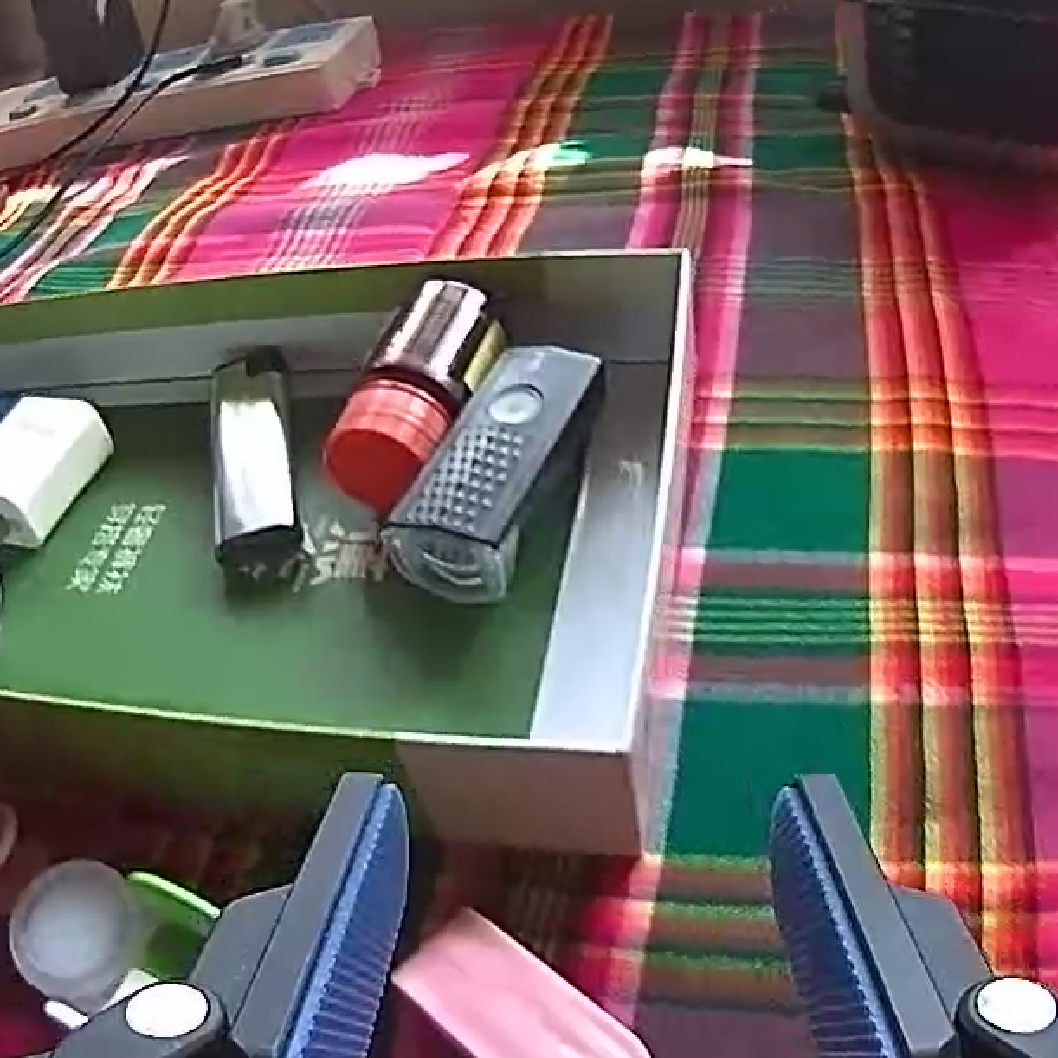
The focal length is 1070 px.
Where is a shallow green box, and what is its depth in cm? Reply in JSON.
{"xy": [129, 669], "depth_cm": 22.8}
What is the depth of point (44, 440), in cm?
26.5
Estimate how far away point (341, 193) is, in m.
0.393
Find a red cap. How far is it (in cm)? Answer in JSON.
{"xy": [388, 426], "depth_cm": 23.4}
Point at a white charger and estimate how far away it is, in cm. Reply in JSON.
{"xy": [42, 458], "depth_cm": 26.1}
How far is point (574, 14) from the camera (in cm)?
53.7
